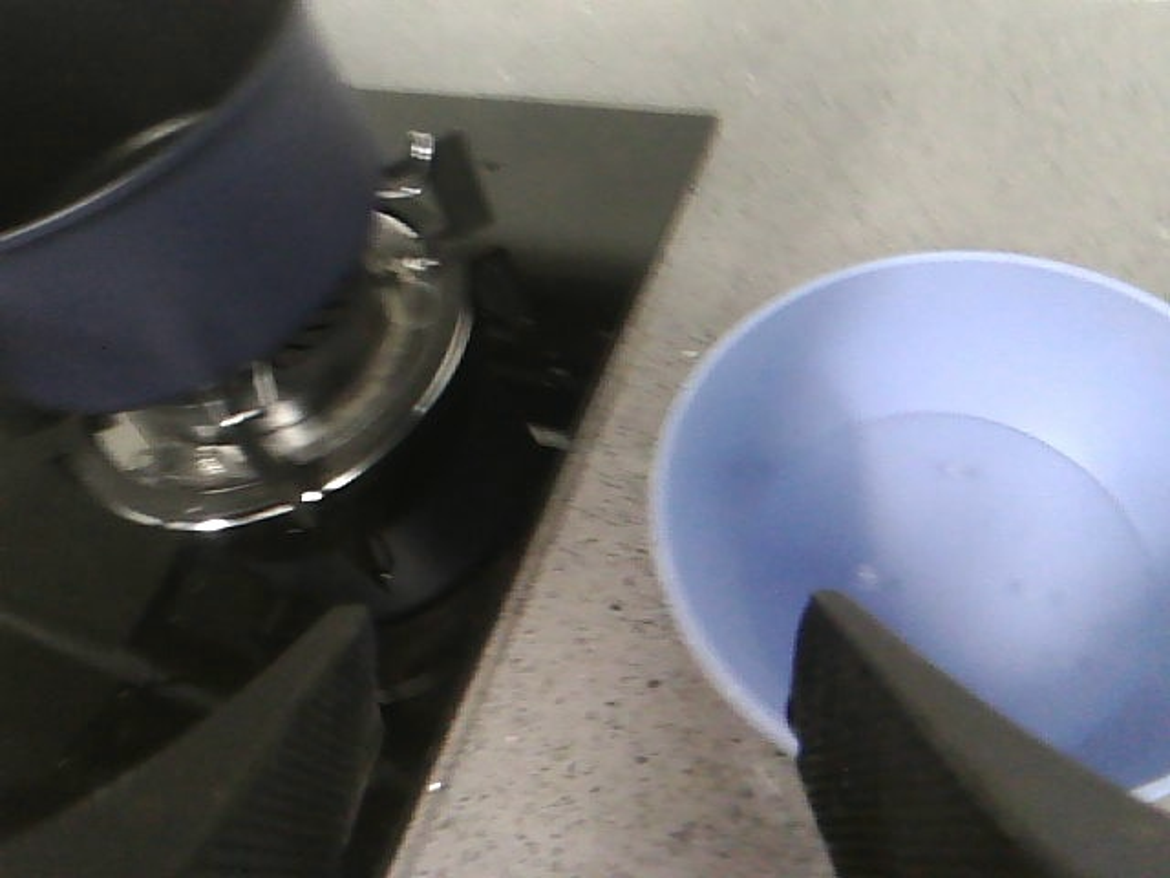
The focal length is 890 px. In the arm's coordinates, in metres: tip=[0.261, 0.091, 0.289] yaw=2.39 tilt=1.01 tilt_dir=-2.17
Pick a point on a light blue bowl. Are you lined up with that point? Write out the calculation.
Light blue bowl: at (927, 438)
Where the gripper would land, going straight down: (739, 875)
Gap right in the image ≈ 0.076 m
Gap up in the image ≈ 0.118 m
Image right, in the arm's axes = (cos(yaw), sin(yaw)) = (cos(2.39), sin(2.39)) = (-0.731, 0.683)
Image up, in the arm's axes = (-sin(yaw), cos(yaw)) = (-0.683, -0.731)
Move = gap right × image right + gap up × image up = 0.076 × (-0.731, 0.683) + 0.118 × (-0.683, -0.731) = (-0.136, -0.034) m
Target = tip + move = (0.261, 0.091) + (-0.136, -0.034) = (0.125, 0.057) m
Distance to move = √((-0.136)² + (-0.034)²) = 0.140 m
Lined up (within 0.02 m)? 0.140 ≥ 0.02, so no
